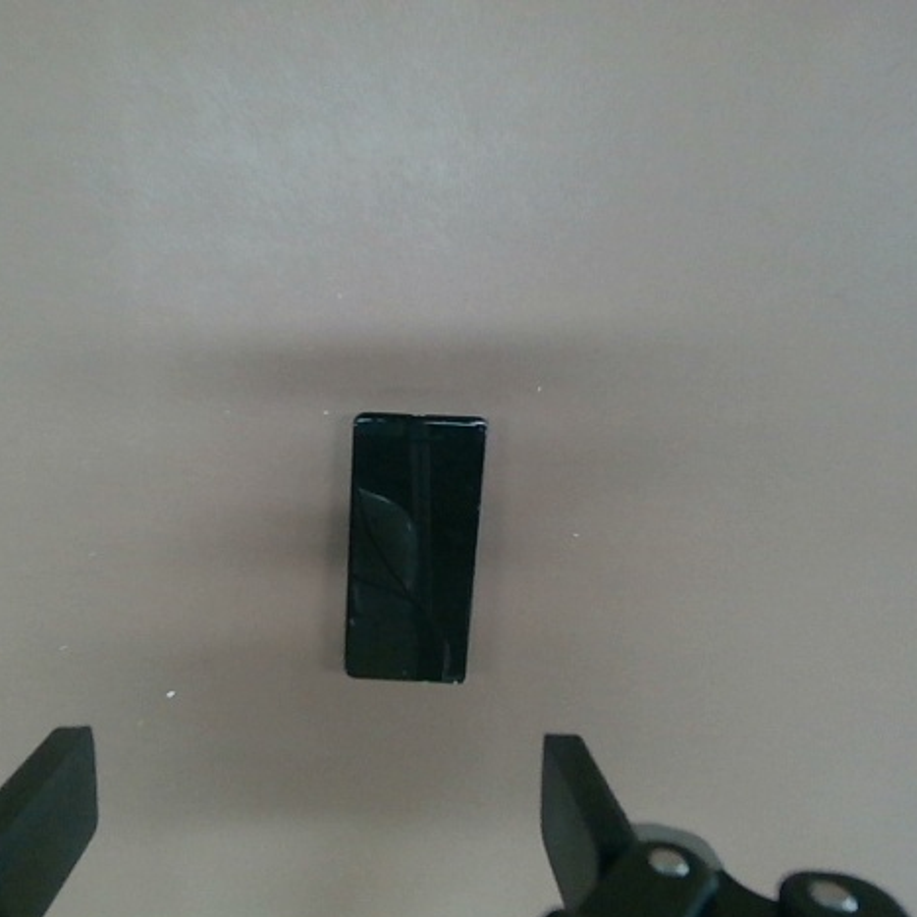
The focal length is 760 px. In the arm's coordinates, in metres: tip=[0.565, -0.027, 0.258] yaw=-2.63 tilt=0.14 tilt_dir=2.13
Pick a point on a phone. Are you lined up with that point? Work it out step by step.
Phone: pixel (415, 552)
Spot straight below the gripper: (347, 459)
Gap right in the image ≈ 0.037 m
Gap up in the image ≈ -0.053 m
Image right, in the arm's axes = (cos(yaw), sin(yaw)) = (cos(-2.63), sin(-2.63)) = (-0.872, -0.490)
Image up, in the arm's axes = (-sin(yaw), cos(yaw)) = (0.490, -0.872)
Move = gap right × image right + gap up × image up = 0.037 × (-0.872, -0.490) + (-0.053) × (0.490, -0.872) = (-0.058, 0.028) m
New position = tip + move = (0.565, -0.027) + (-0.058, 0.028) = (0.507, 0.001) m
Distance to move = √((-0.058)² + 0.028²) = 0.064 m
Lined up (within 0.02 m)? 0.064 ≥ 0.02, so no
